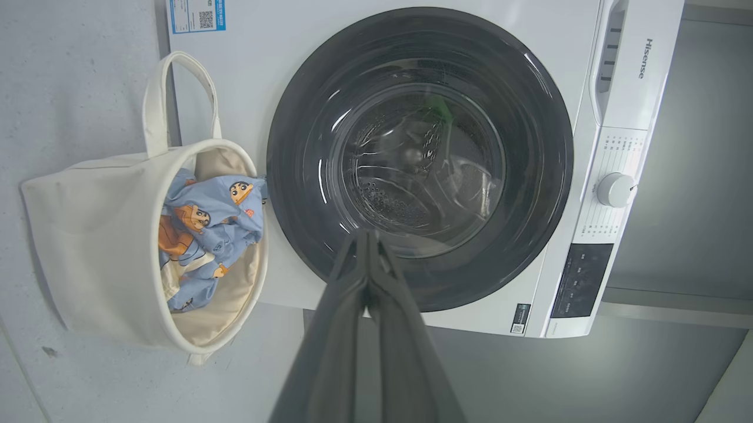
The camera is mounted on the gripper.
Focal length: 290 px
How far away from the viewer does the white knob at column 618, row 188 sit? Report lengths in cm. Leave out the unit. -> 52.0
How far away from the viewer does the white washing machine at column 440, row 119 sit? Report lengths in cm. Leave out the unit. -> 52.7
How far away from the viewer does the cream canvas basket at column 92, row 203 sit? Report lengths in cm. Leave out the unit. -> 34.2
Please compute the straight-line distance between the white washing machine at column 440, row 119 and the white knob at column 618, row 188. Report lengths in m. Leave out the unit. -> 0.353
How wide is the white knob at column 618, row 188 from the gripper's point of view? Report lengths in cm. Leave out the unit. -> 6.7
